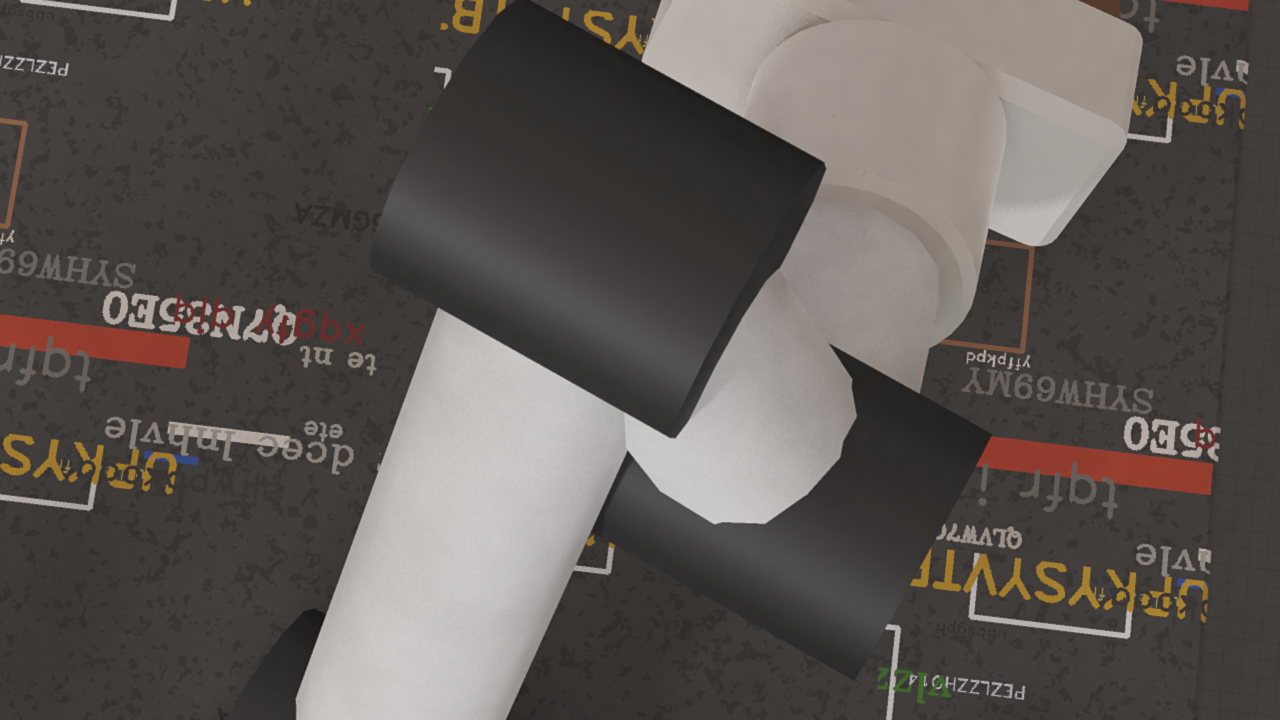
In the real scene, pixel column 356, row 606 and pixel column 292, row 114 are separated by 0.342 m, point to point.
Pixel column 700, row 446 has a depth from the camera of 0.672 m.
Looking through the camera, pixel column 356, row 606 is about 0.730 m away.
